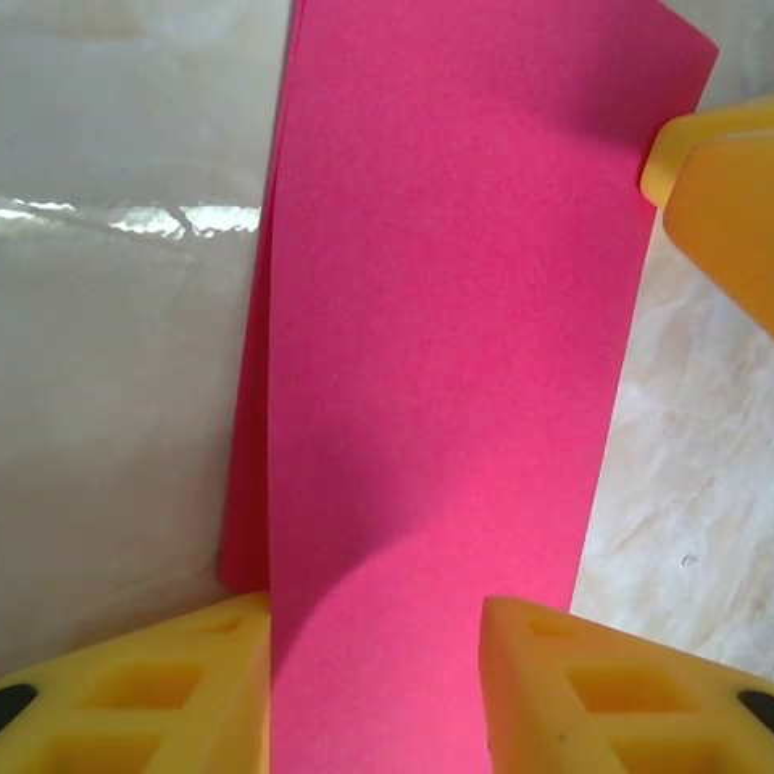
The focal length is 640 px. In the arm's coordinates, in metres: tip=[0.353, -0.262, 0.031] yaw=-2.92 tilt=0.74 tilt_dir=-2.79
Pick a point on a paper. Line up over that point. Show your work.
Paper: pixel (441, 323)
Spot straight below the gripper: (328, 579)
Gap right in the picture ~ 0.023 m
Gap up in the picture ~ 0.039 m
Picture right, in the arm's axes = (cos(yaw), sin(yaw)) = (cos(-2.92), sin(-2.92)) = (-0.976, -0.220)
Picture up, in the arm's axes = (-sin(yaw), cos(yaw)) = (0.220, -0.976)
Move = gap right * picture right + gap up * picture up = 0.023 * (-0.976, -0.220) + 0.039 * (0.220, -0.976) = (-0.014, -0.043) m
New position = tip + move = (0.353, -0.262) + (-0.014, -0.043) = (0.339, -0.305) m
Distance to move = sqrt((-0.014)**2 + (-0.043)**2) = 0.045 m
Lined up before the move (within 0.02 m)? 0.045 >= 0.02, so no
